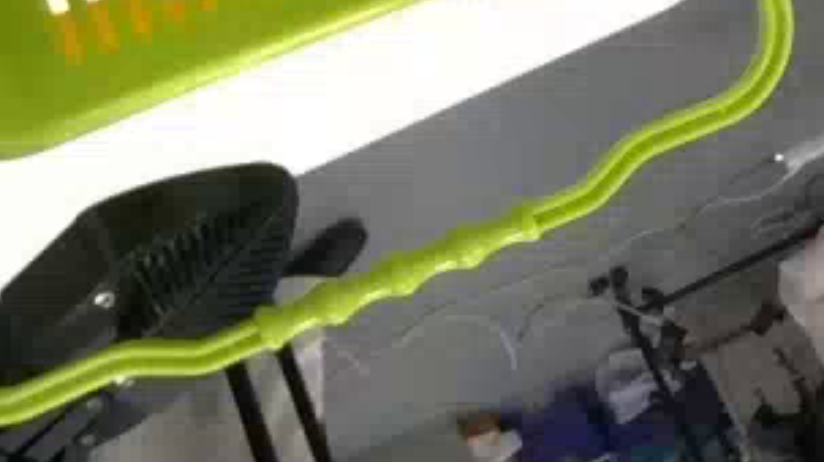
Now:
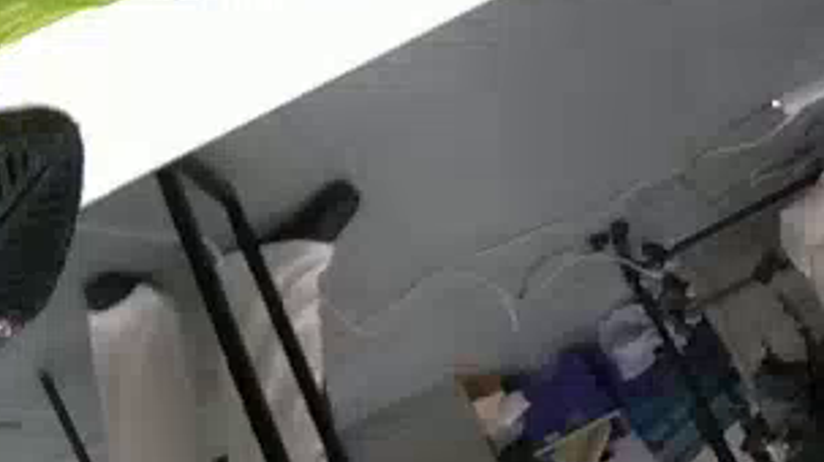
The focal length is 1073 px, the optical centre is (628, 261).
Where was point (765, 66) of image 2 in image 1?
[770, 120]
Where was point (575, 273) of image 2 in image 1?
[575, 316]
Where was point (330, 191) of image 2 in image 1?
[339, 230]
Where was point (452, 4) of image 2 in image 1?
[488, 76]
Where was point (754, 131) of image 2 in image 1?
[756, 184]
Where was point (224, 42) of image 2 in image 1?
[271, 107]
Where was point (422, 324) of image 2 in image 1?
[421, 361]
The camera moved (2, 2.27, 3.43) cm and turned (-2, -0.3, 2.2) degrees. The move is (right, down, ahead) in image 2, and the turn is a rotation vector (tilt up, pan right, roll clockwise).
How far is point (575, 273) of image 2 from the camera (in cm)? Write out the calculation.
Same point in image 1: (575, 316)
Lens distortion: small
With the camera's turn undone = (575, 316) rotated by (2, 0.3, -2.2) degrees = (582, 280)
Shift in x = 582 - 575 = 7 px, too small to triangulate
Depth ≈ 344.7 cm
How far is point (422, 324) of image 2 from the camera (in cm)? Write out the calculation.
Same point in image 1: (421, 361)
Lens distortion: small
With the camera's turn undone = (421, 361) rotated by (2, 0.3, -2.2) degrees = (431, 331)
Shift in x = 431 - 422 = 9 px, too small to triangulate
Depth ≈ 325.5 cm
